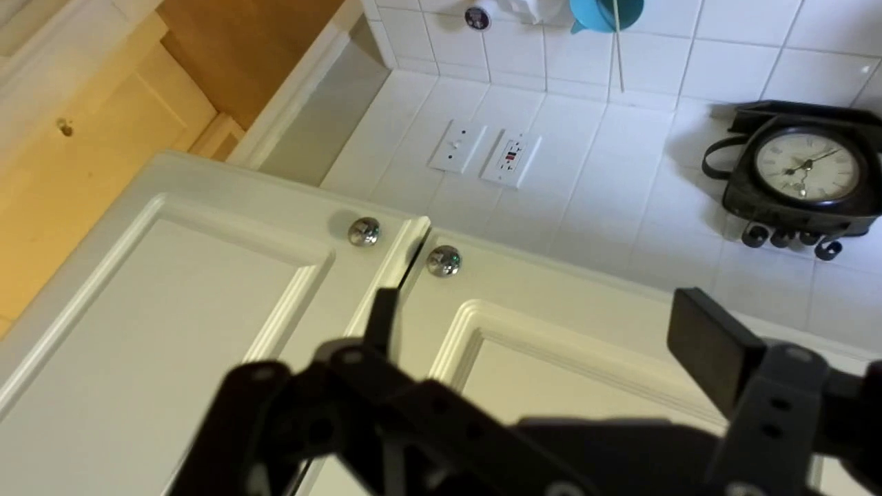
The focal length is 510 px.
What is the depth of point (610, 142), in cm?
84.0
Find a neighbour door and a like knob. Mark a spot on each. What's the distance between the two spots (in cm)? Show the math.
Neighbour door: at (551, 373), depth ≈ 38.2 cm
Like knob: at (443, 261), depth ≈ 42.0 cm
Gap in the image plane ≈ 11.7 cm
Depth gap = 42.0 - 38.2 = 3.8 cm
Straight-line distance = √(gap in the image plane² + depth gap²) = √(11.7² + 3.8²) = 12.3 cm
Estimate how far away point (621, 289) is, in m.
0.392
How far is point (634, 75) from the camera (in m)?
0.820
